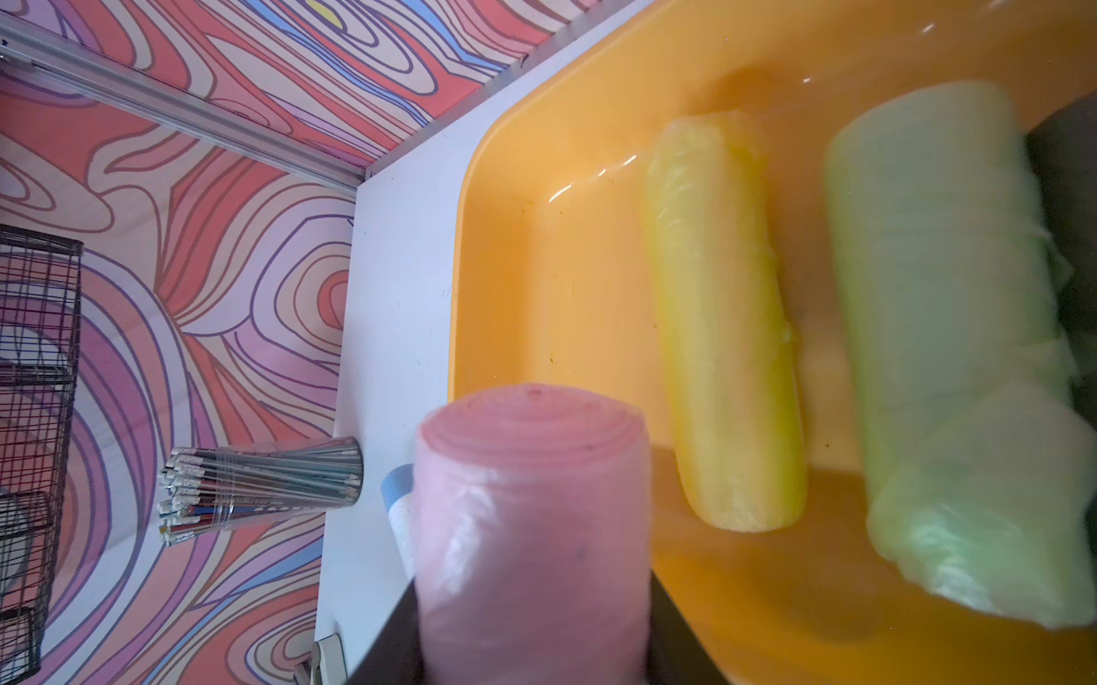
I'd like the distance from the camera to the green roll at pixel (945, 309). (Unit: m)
Around 0.114 metres.
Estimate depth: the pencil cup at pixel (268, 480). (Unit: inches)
I'd say 16.9 inches.
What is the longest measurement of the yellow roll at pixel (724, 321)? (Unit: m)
0.166 metres end to end.
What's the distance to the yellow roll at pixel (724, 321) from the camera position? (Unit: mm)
Roughly 161 millimetres from the viewpoint.
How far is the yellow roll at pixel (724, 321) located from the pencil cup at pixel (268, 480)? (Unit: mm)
About 483 millimetres apart.
